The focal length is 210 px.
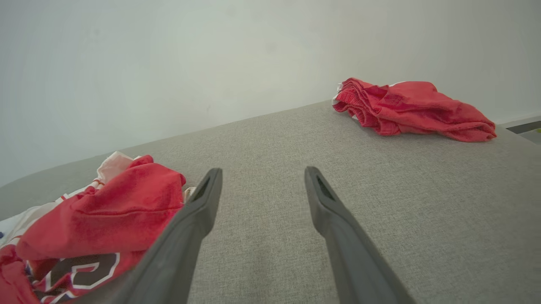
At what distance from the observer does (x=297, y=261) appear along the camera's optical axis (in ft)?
0.549

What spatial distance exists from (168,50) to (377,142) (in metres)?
0.525

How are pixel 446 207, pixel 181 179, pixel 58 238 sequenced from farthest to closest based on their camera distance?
pixel 181 179, pixel 446 207, pixel 58 238

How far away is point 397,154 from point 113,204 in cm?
29.8

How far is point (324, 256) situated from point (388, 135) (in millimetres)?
187

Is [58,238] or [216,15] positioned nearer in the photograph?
[58,238]

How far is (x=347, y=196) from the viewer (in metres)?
0.207

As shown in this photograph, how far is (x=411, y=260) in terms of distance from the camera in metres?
0.152

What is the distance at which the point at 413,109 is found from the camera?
0.244m

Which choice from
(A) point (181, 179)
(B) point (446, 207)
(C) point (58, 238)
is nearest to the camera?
(C) point (58, 238)

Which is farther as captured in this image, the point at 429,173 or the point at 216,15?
the point at 216,15

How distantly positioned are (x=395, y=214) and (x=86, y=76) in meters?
0.737

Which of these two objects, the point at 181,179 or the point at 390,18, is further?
the point at 390,18

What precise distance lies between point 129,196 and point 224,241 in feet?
0.317

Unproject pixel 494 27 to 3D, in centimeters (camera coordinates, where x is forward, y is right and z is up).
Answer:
(50.6, 60.2, 37.5)

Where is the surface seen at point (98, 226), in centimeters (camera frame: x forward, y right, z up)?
(15.9, -13.5, -4.6)

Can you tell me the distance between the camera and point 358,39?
0.516m

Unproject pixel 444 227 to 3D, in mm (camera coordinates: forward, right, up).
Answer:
(166, 145, -50)

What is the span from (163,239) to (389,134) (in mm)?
280

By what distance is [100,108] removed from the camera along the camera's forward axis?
56.8 centimetres

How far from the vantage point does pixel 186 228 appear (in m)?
0.074

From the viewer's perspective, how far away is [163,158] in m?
0.349

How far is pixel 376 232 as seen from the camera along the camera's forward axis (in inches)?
6.84
